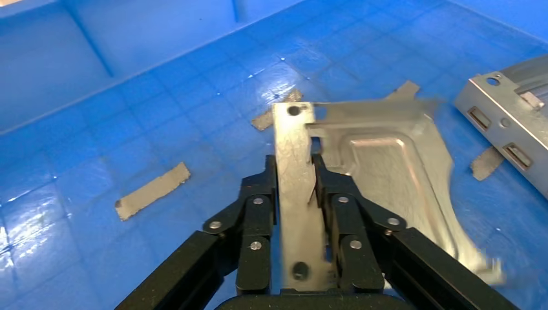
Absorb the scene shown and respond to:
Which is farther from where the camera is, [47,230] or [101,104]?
[101,104]

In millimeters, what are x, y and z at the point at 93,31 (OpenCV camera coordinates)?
(-171, -120, 263)

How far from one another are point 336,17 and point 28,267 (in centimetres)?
40.8

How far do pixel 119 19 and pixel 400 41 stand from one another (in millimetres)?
309

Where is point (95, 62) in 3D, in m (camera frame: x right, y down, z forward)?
(-0.181, -0.097, 0.282)

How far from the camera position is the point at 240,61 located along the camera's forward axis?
32.5 centimetres

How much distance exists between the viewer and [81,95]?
11.59 inches

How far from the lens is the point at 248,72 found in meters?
0.313

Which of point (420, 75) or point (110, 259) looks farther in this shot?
point (420, 75)

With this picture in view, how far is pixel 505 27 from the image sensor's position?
1.141ft

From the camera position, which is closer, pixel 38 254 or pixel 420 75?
pixel 38 254

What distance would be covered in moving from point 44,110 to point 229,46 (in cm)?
20.7

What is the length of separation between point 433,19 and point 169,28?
1.081 feet

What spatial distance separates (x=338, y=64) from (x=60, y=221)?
30.2cm

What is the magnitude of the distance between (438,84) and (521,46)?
0.132 m

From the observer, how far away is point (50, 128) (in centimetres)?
27.7

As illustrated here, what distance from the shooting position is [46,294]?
0.619ft

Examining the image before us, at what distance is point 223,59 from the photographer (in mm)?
328

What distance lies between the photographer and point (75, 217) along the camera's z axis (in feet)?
0.723

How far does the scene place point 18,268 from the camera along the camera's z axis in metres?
0.199

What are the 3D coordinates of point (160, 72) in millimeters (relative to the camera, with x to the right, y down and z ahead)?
(-130, -99, 319)
